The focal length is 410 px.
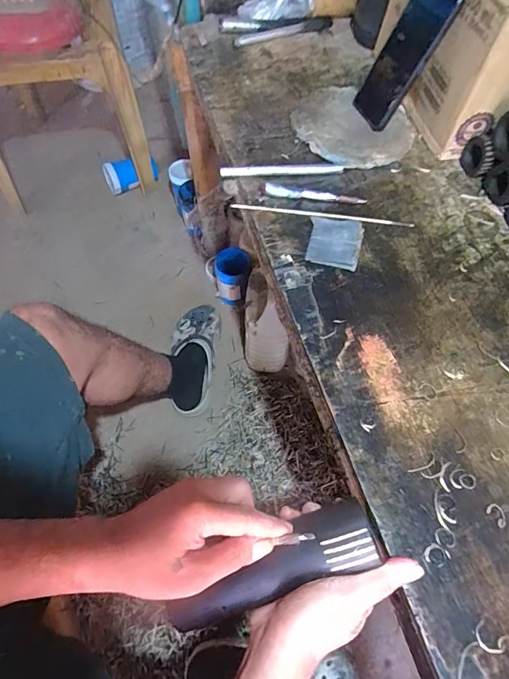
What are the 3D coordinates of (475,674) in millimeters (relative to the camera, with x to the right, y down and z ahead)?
(161, 245, 300)

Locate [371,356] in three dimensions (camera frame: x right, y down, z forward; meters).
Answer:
(0.121, 0.018, 0.425)

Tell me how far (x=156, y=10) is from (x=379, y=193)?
2.833 ft

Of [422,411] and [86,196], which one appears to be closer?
[422,411]

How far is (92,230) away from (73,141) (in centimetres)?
41.4

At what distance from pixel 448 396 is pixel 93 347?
0.447 metres

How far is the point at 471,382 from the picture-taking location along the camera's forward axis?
0.417 m

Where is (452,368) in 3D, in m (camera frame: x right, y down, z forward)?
(0.204, 0.030, 0.423)

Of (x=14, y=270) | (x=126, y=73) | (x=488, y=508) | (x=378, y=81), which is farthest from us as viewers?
(x=14, y=270)

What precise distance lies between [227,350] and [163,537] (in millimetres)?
730

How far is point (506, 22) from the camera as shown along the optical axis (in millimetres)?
433

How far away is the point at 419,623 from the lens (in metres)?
0.314

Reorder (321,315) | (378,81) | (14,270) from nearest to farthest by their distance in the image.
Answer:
(321,315), (378,81), (14,270)

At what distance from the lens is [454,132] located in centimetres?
54.5

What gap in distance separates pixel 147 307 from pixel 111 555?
2.783ft

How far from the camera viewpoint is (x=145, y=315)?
1076 millimetres

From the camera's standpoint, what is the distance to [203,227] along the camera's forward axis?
106.8cm

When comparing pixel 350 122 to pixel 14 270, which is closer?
pixel 350 122

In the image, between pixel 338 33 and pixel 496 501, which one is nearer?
pixel 496 501

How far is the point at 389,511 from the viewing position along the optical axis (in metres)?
0.352

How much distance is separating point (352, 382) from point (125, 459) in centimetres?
63.7

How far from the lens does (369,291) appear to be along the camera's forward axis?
46.3cm

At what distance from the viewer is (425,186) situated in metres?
0.553
